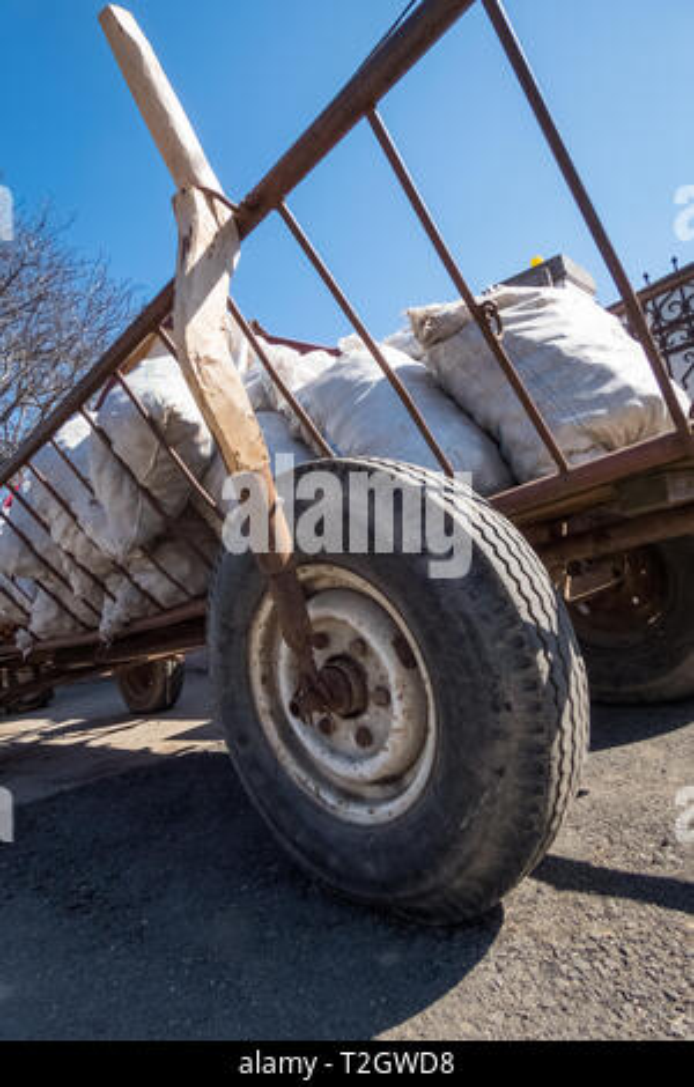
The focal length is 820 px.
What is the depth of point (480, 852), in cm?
106.4
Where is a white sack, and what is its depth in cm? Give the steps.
Location: (392, 424)
Edge pixels: (313, 380), (507, 470)
Size in the image = sqrt((507 - 313)^2 + (470 - 380)^2) = 214 px
Actual size ≈ 42.4 cm
Distance = focal length * actual size / size in the image = 820 * 42.4 / 214 = 162.5 cm
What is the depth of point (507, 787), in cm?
104.5
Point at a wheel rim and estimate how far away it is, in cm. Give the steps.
Location: (378, 708)
Edge pixels: (313, 567), (382, 822)
Size in the image = sqrt((382 - 313)^2 + (822 - 567)^2) = 264 px
Actual size ≈ 41.4 cm
Distance = focal length * actual size / size in the image = 820 * 41.4 / 264 = 128.6 cm
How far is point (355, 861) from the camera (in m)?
1.197
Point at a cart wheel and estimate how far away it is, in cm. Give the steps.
Location: (408, 711)
Edge pixels: (352, 461), (454, 919)
Size in the image = sqrt((454 - 352)^2 + (919 - 461)^2) = 469 px
Actual size ≈ 65.5 cm
Distance = focal length * actual size / size in the image = 820 * 65.5 / 469 = 114.5 cm
